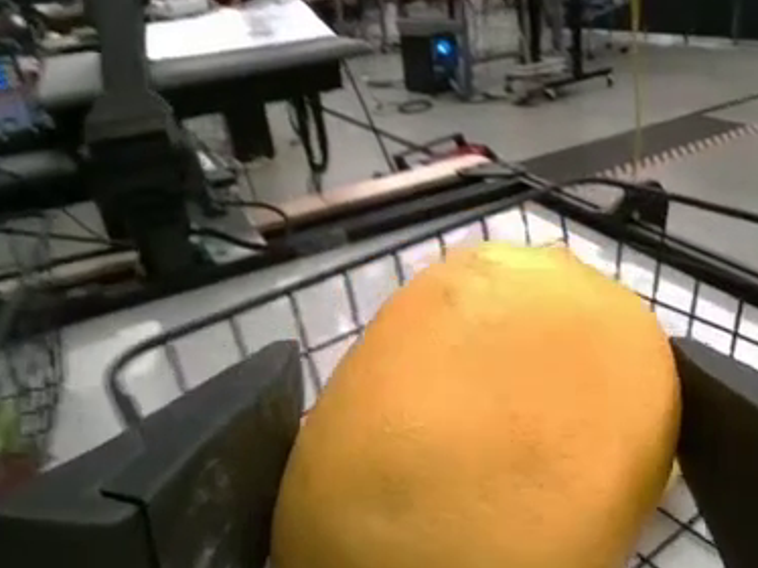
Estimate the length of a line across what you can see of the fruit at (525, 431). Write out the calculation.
Actual span: about 5.1 cm
Edges: (300, 431), (677, 431)
Span in the image = 677 - 300 = 377 px
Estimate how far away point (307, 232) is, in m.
0.69
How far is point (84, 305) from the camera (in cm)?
59.4
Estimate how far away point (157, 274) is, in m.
0.61
